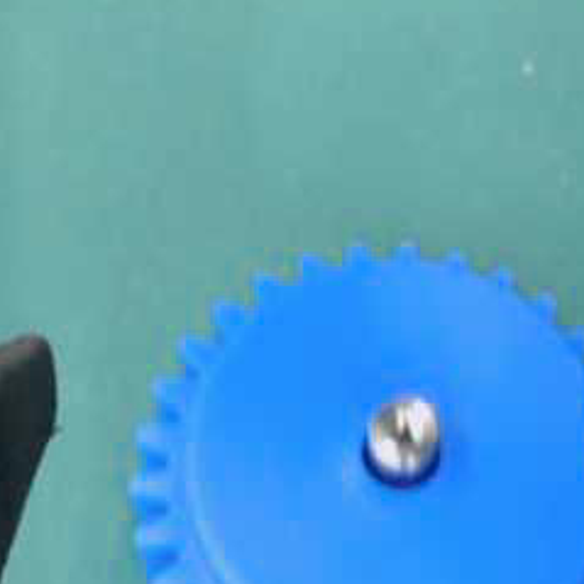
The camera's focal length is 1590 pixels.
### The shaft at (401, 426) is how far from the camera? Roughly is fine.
27 centimetres

